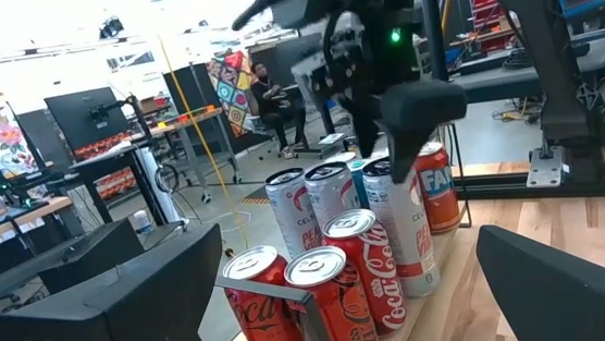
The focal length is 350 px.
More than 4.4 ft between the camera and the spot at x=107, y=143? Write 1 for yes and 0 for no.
1
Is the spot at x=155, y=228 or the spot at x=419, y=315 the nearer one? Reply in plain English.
The spot at x=419, y=315, it seems.
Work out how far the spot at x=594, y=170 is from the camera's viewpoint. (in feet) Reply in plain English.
That's 1.8 ft.
